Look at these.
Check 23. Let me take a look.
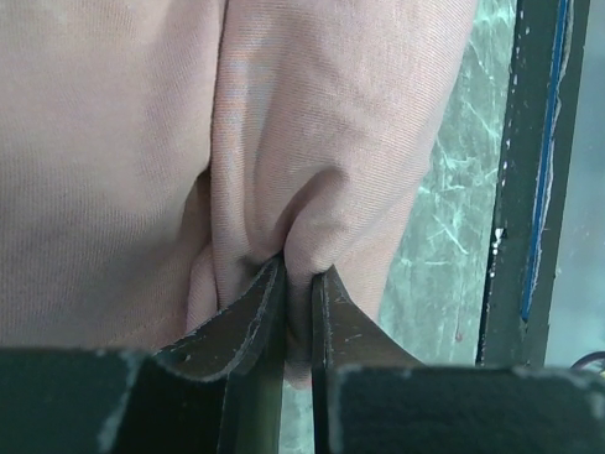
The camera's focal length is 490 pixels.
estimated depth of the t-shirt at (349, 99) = 0.124 metres
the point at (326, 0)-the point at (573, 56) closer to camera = the point at (326, 0)
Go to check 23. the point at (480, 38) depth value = 0.250 metres
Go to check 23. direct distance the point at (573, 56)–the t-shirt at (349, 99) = 0.300 metres
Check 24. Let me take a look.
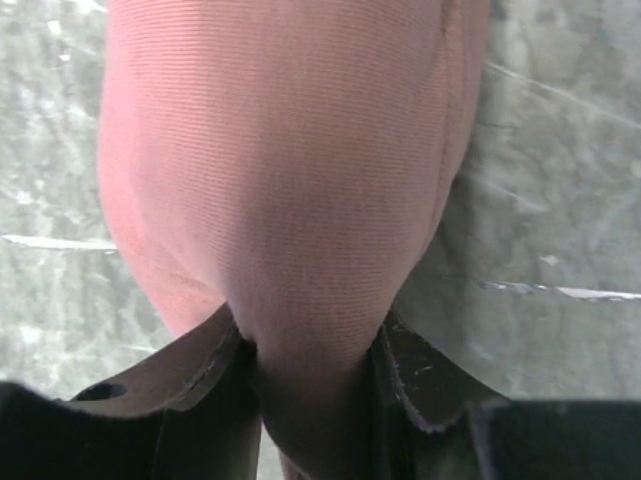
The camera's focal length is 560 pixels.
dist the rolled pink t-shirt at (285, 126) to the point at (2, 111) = 0.172 metres
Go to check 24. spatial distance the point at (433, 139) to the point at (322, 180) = 0.026 metres
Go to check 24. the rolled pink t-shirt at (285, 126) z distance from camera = 0.091 metres
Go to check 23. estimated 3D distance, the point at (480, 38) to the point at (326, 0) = 0.166 metres
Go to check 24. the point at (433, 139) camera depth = 0.105 metres
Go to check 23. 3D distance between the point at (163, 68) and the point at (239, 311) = 0.065 metres
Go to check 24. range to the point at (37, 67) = 0.205 metres
